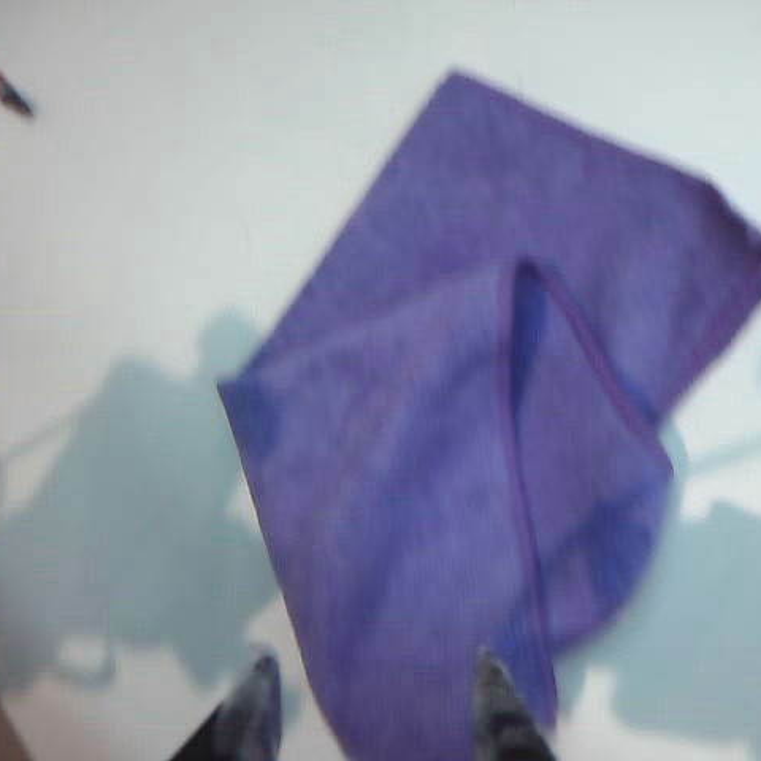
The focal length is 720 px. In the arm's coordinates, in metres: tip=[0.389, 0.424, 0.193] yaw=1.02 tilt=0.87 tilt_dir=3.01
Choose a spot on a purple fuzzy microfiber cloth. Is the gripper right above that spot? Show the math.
Purple fuzzy microfiber cloth: at (447, 413)
Going straight down, the gripper lands at: (626, 597)
Offset right in the image ≈ -0.051 m
Offset up in the image ≈ 0.057 m
Image right, in the arm's axes = (cos(yaw), sin(yaw)) = (cos(1.02), sin(1.02)) = (0.523, 0.852)
Image up, in the arm's axes = (-sin(yaw), cos(yaw)) = (-0.852, 0.523)
Move = offset right × image right + offset up × image up = -0.051 × (0.523, 0.852) + 0.057 × (-0.852, 0.523) = (-0.075, -0.014) m
Goal = tip + move = (0.389, 0.424) + (-0.075, -0.014) = (0.314, 0.410) m
Length of the move = √((-0.075)² + (-0.014)²) = 0.076 m
Lined up (within 0.02 m)? 0.076 ≥ 0.02, so no
